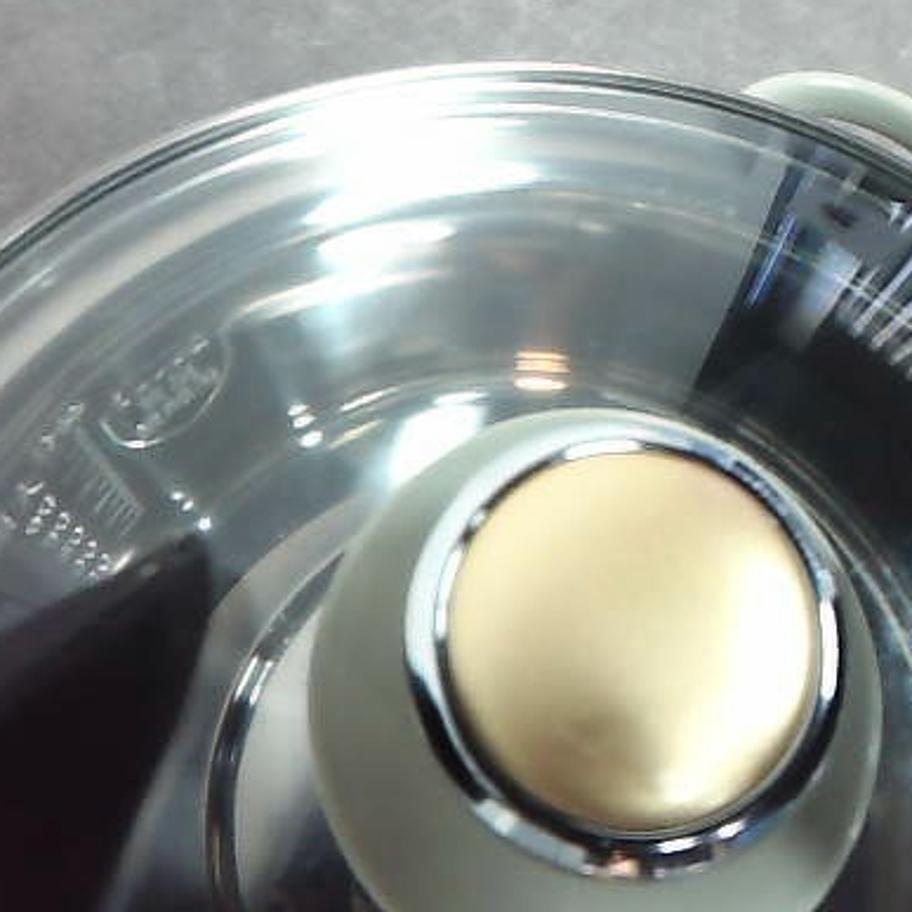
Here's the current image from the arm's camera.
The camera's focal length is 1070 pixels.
Along the approach direction, how far must the gripper still advance to reach the lid at (255, 328) in cm? Leave out the unit.
Answer: 7.5
The gripper needs to line up with the lid at (255, 328); what side-to-side move does that take in cm? Leave out the unit. Count right as positive.
Answer: -5.9
vertical distance from gripper axis to the lid at (255, 328) (gripper frame) in cm? Leave out the unit. Count up as positive.
Answer: 0.5
